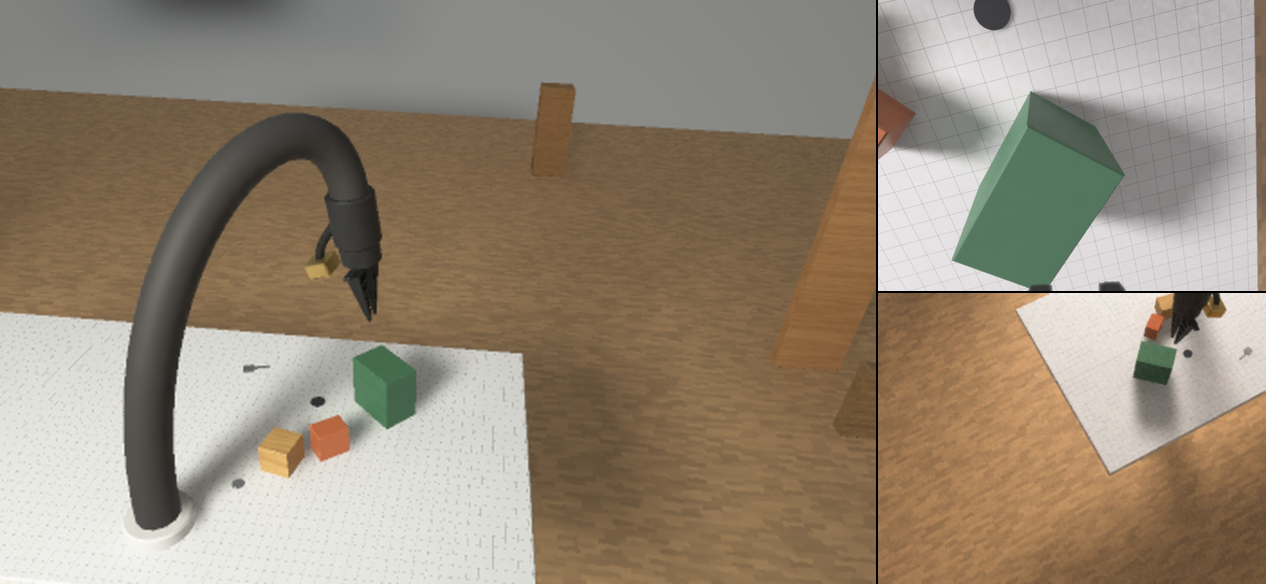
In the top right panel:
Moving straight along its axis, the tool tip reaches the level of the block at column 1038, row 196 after 7.6cm.
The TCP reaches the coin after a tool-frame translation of 5.5cm left, 10.2cm up and 15.3cm forward.
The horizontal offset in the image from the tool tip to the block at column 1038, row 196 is 1.8cm left.
